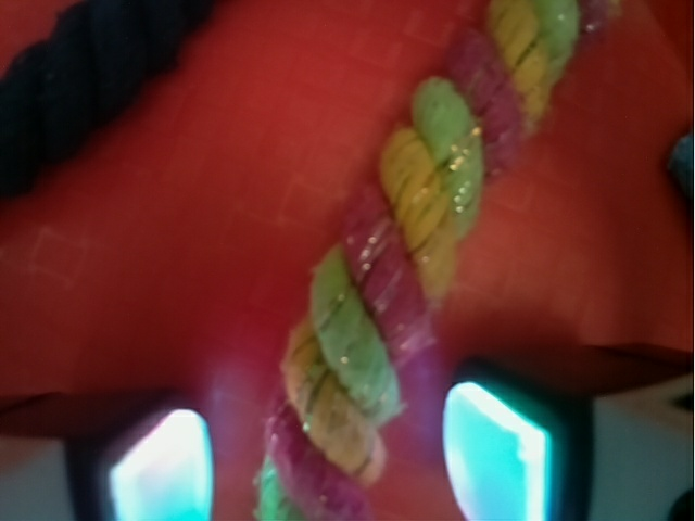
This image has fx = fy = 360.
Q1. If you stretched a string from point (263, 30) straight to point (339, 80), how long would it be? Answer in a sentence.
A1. My estimate is 17 mm.

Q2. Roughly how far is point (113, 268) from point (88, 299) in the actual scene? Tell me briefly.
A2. About 7 mm.

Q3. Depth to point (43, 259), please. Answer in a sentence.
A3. It's about 61 mm away.

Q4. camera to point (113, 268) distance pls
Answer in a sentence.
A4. That's 61 mm.

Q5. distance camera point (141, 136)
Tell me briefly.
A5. 62 mm or so.

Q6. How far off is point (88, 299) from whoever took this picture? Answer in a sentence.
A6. Point (88, 299) sits about 61 mm away.

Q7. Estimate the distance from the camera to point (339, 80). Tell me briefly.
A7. 62 mm, roughly.

